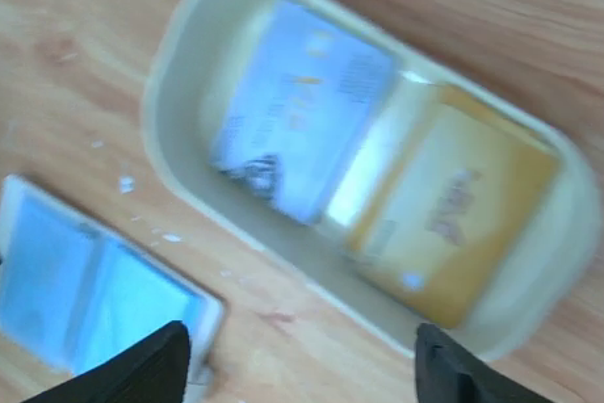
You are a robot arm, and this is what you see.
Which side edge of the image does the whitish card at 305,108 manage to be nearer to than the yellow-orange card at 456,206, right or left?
left
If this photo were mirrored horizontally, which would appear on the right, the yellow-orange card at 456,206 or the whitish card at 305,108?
the whitish card
